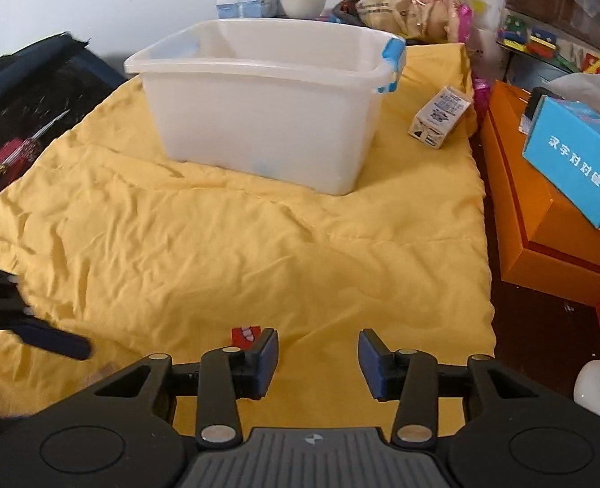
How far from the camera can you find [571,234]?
0.688ft

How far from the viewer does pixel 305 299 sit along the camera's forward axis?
24.8 cm

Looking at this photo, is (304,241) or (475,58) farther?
(475,58)

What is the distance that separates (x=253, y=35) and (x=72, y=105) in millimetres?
842

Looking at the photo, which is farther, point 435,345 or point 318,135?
point 318,135

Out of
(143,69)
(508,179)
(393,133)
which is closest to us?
(143,69)

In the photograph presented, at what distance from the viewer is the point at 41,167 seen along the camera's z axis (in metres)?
0.38

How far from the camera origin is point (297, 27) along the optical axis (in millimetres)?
357

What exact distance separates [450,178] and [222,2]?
60.4 cm

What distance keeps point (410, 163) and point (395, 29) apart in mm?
324

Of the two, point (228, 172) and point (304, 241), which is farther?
point (228, 172)

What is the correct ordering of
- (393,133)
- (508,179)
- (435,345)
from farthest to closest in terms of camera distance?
(393,133) > (508,179) > (435,345)

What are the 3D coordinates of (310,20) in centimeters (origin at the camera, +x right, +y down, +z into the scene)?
(0.8, -27.9, 35.1)

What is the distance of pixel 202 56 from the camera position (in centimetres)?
39.4

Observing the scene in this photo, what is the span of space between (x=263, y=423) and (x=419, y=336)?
123mm

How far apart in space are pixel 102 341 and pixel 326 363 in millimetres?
174

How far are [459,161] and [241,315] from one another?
30.6cm

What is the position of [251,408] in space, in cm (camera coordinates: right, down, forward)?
(-3.2, 10.3, 19.1)

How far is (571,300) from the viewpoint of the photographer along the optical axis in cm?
25.4

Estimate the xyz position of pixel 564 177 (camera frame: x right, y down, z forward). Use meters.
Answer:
(0.208, -0.056, 0.200)

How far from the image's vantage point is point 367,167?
0.37 meters

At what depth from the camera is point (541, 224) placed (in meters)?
0.22

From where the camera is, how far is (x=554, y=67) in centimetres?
35.3
